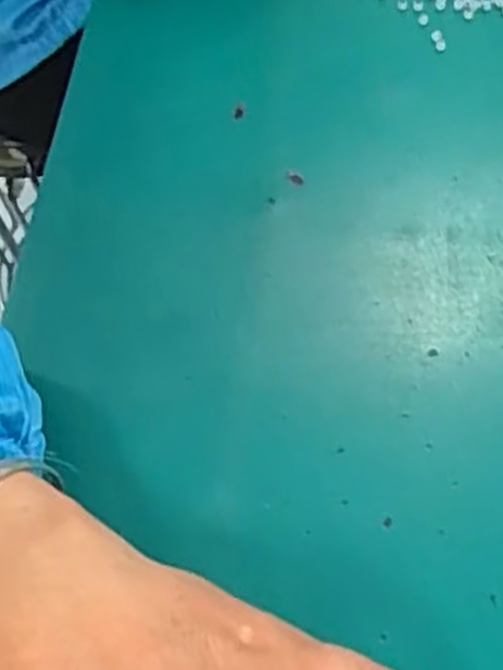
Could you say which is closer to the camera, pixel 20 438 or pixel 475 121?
pixel 20 438

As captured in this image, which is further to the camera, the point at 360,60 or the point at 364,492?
the point at 360,60

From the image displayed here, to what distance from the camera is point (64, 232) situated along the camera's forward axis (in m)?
0.391

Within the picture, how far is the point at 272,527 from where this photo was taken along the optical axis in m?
0.306

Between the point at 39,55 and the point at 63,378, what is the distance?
1.282 ft

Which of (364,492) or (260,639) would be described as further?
(364,492)

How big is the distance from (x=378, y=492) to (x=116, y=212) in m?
0.177

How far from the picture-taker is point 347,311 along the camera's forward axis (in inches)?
13.41

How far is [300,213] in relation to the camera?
369mm

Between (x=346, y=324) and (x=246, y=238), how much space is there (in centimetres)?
6.4

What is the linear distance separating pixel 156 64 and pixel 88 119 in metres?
0.045

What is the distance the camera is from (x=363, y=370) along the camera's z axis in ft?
1.073

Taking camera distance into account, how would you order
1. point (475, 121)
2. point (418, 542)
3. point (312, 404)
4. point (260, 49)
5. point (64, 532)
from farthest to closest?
point (260, 49)
point (475, 121)
point (312, 404)
point (418, 542)
point (64, 532)

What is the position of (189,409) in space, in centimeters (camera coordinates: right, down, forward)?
(-2.4, 2.9, 33.5)

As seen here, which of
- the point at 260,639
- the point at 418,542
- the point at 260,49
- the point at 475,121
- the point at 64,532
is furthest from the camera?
the point at 260,49

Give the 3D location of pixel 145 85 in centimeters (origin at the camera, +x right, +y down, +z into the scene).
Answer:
(-5.3, -12.5, 41.9)

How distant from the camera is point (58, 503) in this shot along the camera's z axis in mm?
261

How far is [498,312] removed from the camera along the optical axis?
0.331m

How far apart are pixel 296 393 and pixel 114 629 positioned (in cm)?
12.2

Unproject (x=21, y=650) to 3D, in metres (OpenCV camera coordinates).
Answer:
(-0.058, 0.080, 0.231)

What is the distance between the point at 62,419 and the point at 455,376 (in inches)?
6.02

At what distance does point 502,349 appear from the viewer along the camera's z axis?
32.4 cm

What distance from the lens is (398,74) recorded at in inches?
16.03
